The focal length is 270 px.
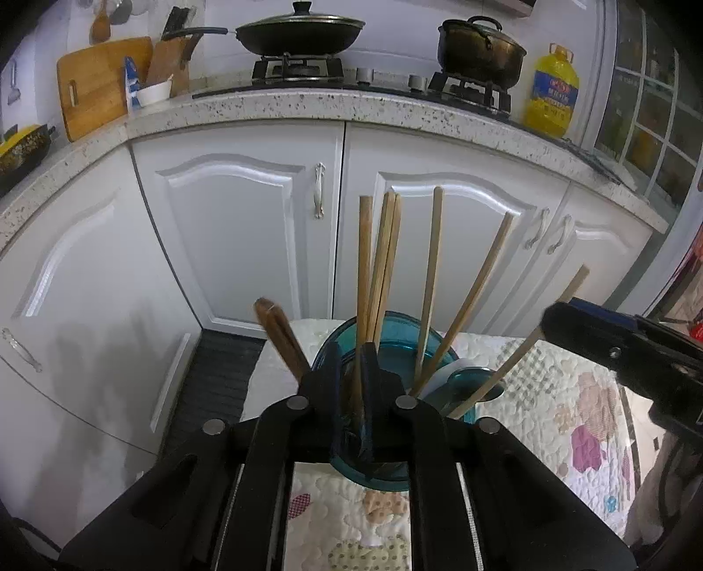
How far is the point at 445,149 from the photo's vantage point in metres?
0.374

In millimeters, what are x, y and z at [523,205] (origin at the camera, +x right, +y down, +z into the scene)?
(339, -157, 426)

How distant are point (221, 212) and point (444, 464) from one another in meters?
0.560

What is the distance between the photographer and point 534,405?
0.277 m

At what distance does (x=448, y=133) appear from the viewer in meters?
0.335

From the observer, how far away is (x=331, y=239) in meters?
0.530

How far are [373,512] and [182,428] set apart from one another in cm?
70.4

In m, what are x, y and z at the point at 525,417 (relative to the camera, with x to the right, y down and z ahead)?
(0.231, 0.170, 0.267)

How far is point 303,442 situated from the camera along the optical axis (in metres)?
0.067

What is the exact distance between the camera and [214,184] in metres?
0.447

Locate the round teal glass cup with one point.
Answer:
(396, 319)

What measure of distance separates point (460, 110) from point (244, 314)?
2.404 feet

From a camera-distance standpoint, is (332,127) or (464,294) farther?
(464,294)

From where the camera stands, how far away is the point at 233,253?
1.895ft

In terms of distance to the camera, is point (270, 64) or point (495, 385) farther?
point (270, 64)

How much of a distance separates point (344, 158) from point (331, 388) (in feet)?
1.322

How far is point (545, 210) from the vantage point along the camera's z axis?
1.373ft

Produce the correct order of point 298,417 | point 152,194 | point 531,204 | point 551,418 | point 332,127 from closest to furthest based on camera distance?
point 298,417
point 551,418
point 332,127
point 531,204
point 152,194
